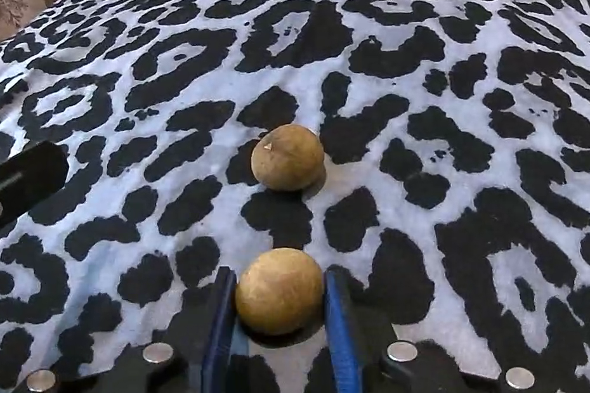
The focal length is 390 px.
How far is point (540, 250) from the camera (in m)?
0.116
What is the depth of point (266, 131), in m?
0.183
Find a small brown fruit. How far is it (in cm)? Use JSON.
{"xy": [278, 294], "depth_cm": 10.9}
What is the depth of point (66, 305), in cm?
14.2
